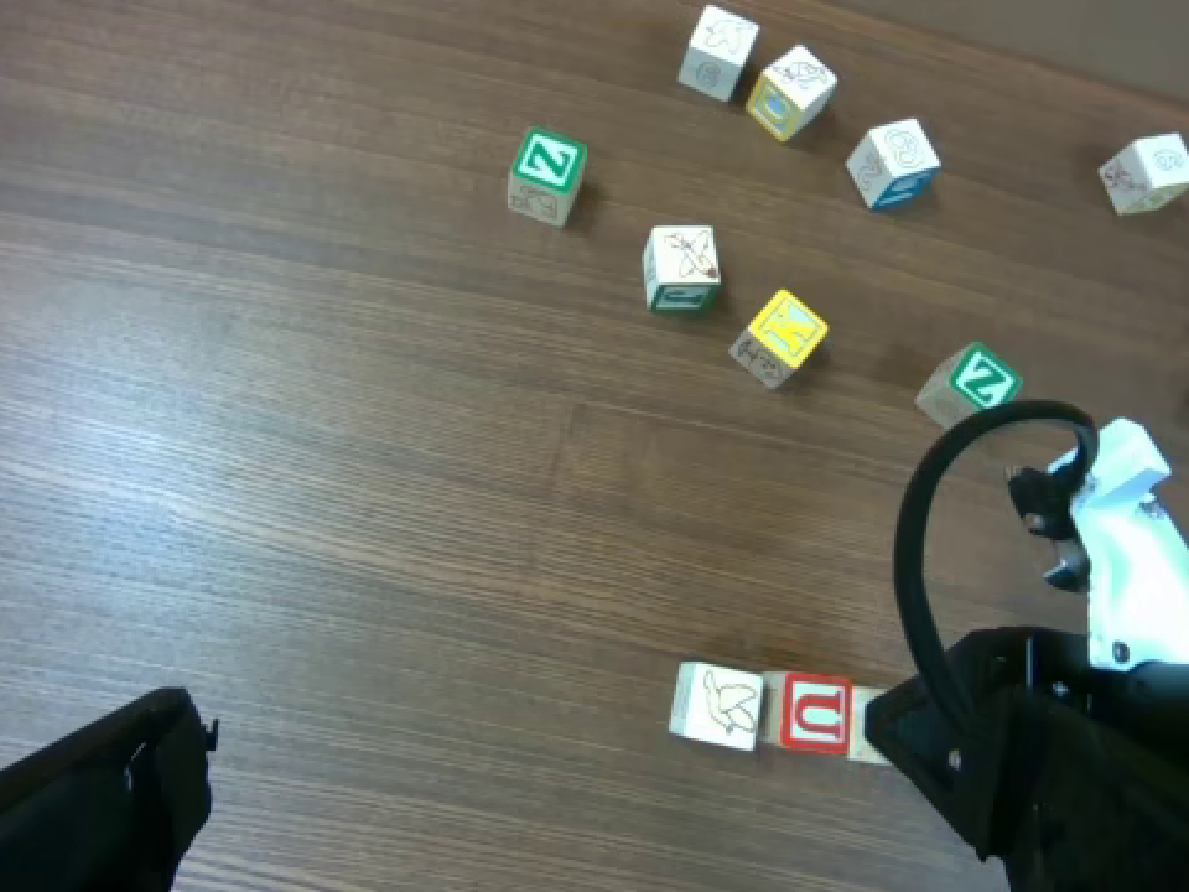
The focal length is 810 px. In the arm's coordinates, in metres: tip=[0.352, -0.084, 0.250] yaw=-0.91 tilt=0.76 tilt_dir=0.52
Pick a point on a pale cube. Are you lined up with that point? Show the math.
Pale cube: pixel (709, 48)
Where the gripper would land if lowered vertically: (514, 705)
Gap right in the picture: about 0.087 m
Gap up in the picture: about 0.325 m
Picture right, in the arm's axes = (cos(yaw), sin(yaw)) = (cos(-0.91), sin(-0.91)) = (0.614, -0.790)
Picture up, in the arm's axes = (-sin(yaw), cos(yaw)) = (0.790, 0.614)
Move = gap right * picture right + gap up * picture up = 0.087 * (0.614, -0.790) + 0.325 * (0.790, 0.614) = (0.310, 0.131) m
New position = tip + move = (0.352, -0.084) + (0.310, 0.131) = (0.662, 0.047) m
Distance to move = sqrt(0.310^2 + 0.131^2) = 0.337 m
Lined up (within 0.02 m)? 0.337 >= 0.02, so no
